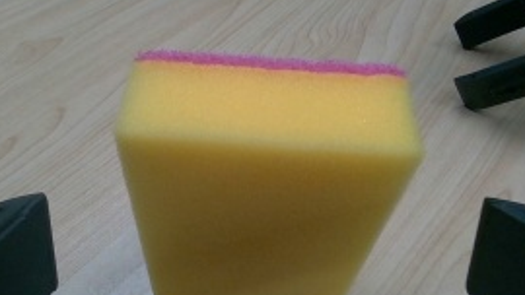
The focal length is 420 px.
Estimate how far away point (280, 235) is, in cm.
11.9
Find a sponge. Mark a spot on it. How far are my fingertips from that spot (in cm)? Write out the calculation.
Where the fingertips would meet: pixel (253, 212), depth ≈ 11.4 cm
Sponge: pixel (273, 195), depth ≈ 10.5 cm
Forward = object depth - fingertip depth = 10.5 - 11.4 = -0.9 cm
Right of the fingertips ≈ 0.4 cm
Down from the fingertips ≈ -0.5 cm
Straight-line distance = sqrt(forward^2 + right^2 + down^2) = sqrt((-0.9)^2 + 0.4^2 + (-0.5)^2) = 1.1 cm
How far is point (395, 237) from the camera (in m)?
0.205
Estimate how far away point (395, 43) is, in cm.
30.8
